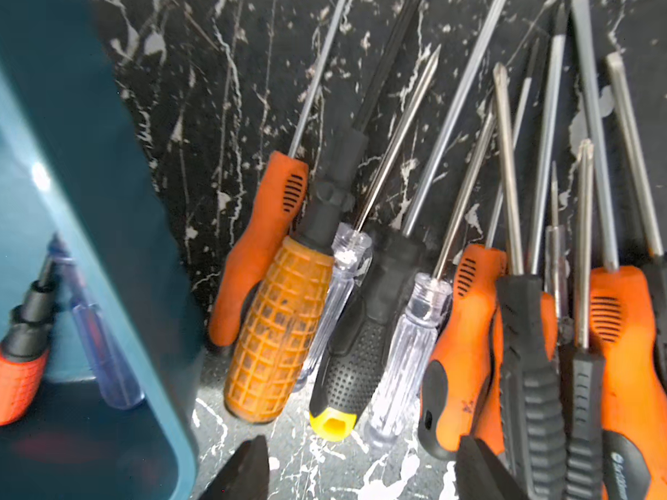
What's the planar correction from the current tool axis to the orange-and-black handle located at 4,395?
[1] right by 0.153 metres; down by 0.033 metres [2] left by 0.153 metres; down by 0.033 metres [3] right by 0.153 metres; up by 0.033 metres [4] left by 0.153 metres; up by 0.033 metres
[2] left by 0.153 metres; down by 0.033 metres
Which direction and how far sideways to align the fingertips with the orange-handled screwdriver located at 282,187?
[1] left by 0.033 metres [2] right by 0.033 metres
[1] left by 0.033 metres
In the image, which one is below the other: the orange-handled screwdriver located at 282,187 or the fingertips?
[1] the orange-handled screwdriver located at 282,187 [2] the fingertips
[2] the fingertips
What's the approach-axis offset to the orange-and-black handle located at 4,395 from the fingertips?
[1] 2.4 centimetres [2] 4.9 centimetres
[2] 4.9 centimetres
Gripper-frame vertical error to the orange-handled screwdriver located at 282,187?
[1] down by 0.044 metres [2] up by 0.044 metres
[2] up by 0.044 metres
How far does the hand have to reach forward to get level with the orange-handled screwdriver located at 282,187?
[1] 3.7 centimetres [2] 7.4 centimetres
[2] 7.4 centimetres
